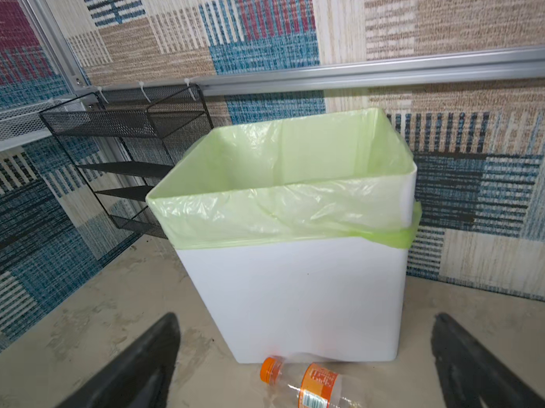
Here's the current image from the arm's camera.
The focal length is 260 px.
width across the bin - 273 millimeters
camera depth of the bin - 264 millimeters
